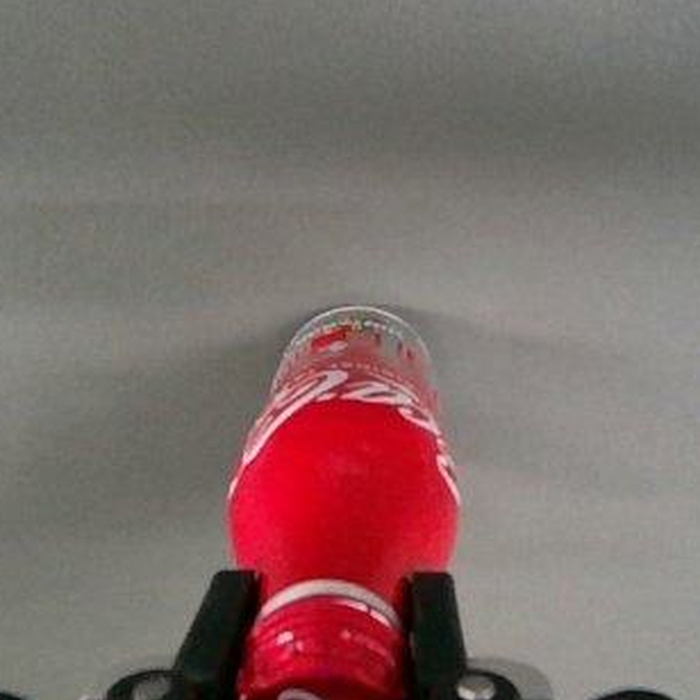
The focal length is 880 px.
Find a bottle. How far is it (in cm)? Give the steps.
Position in the image: (344, 492)
Edge pixels: (242, 565), (444, 565)
Span in the image = 444 - 242 = 202 px
True span ≈ 3.8 cm
Distance from the camera = focal length * true span / span in the image = 880 * 3.8 / 202 = 16.6 cm
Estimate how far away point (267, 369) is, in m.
0.299
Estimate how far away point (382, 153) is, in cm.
28.4
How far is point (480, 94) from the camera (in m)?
0.281
